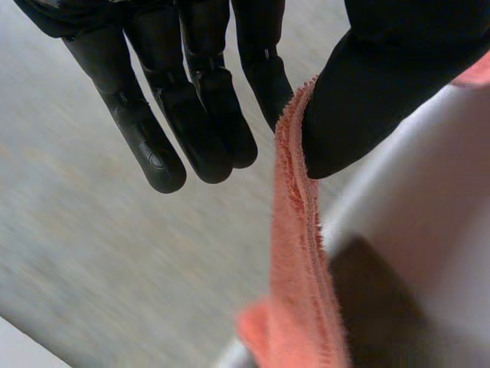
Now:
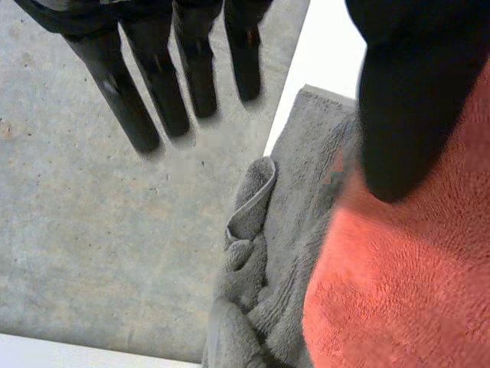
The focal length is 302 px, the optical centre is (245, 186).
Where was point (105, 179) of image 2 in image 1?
[160, 229]
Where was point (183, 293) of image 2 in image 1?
[180, 354]
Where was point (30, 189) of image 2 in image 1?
[99, 216]
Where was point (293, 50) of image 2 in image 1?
[349, 183]
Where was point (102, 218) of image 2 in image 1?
[144, 261]
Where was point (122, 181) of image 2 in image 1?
[173, 237]
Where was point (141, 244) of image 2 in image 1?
[164, 295]
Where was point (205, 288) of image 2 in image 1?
[200, 358]
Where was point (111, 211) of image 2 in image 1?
[153, 258]
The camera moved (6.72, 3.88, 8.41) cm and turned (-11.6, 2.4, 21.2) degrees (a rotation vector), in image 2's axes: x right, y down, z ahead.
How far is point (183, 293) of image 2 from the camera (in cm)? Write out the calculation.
Match in image 1: (180, 354)
Lens distortion: small
With the camera's turn undone = (180, 354) rotated by (11.6, -2.4, -21.2) degrees = (223, 296)
Disparity in x = 223 − 183 = 40 px
Pixels from centre = 223 − 245 = -22 px
Depth = (focal length × move right − pixels from centre × move ahead) / disparity = (302 × 6.72 − (-22) × 8.41) / 40 = (2029.44 − (-185.02)) / 40 = 2214.46 / 40 = 55.4 cm
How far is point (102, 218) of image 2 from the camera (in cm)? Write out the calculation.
Match in image 1: (144, 261)
Lens distortion: small
With the camera's turn undone = (144, 261) rotated by (11.6, -2.4, -21.2) degrees = (157, 233)
Disparity in x = 157 − 102 = 55 px
Pixels from centre = 157 − 245 = -88 px
Depth = (focal length × move right − pixels from centre × move ahead) / disparity = (302 × 6.72 − (-88) × 8.41) / 55 = (2029.44 − (-740.08)) / 55 = 2769.52 / 55 = 50.4 cm
